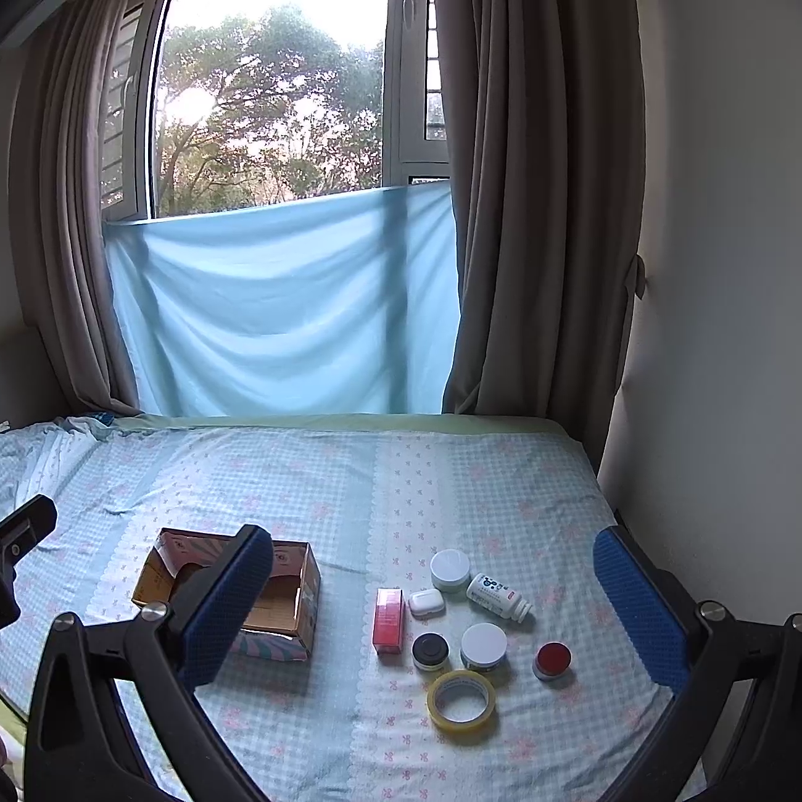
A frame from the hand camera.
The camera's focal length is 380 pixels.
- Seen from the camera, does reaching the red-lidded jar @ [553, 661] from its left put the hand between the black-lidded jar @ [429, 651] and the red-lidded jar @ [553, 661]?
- Yes.
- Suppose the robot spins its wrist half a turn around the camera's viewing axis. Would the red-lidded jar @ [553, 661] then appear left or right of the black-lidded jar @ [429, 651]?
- Left.
